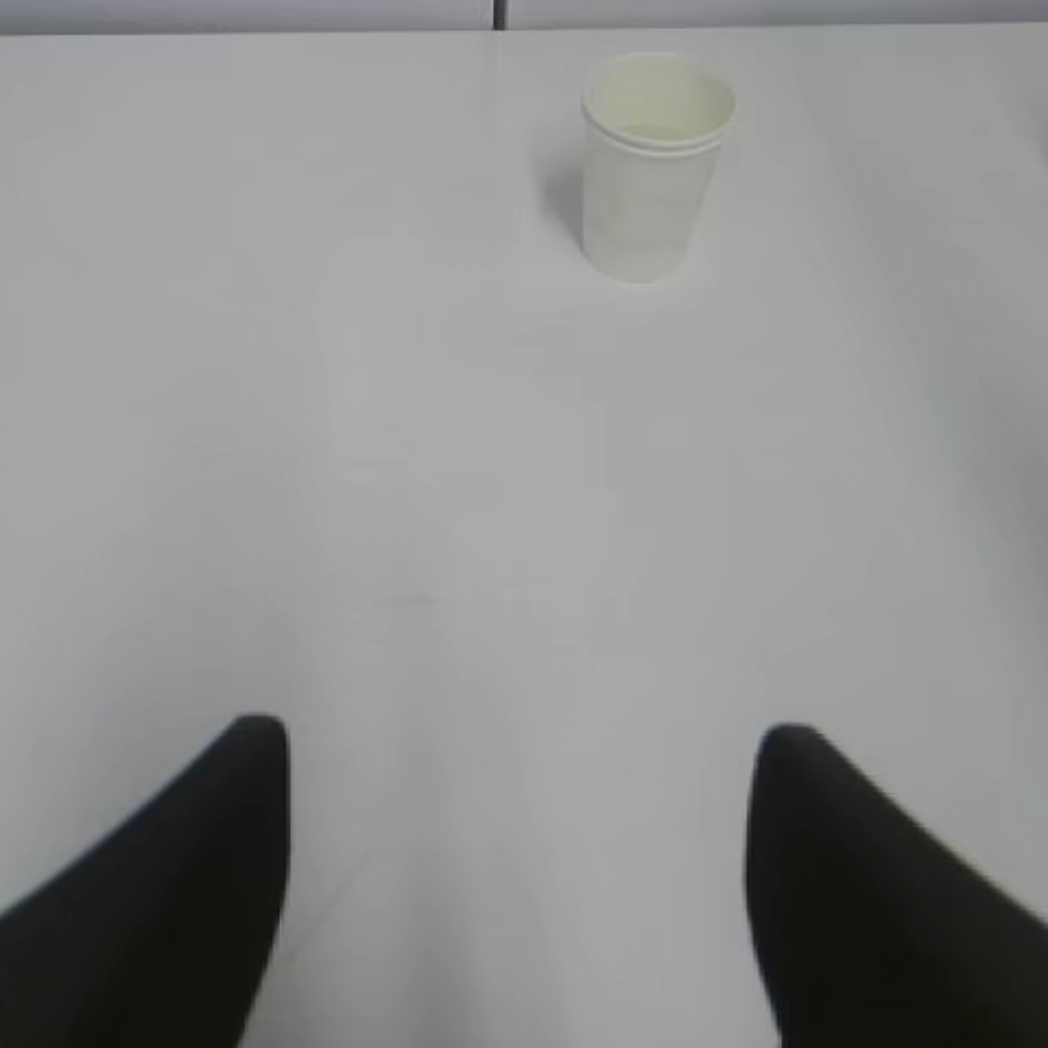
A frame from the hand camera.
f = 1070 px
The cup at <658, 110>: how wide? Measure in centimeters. Approximately 5.9 centimeters
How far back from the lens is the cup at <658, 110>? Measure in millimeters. Approximately 517 millimeters
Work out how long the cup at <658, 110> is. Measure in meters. Approximately 0.102 meters
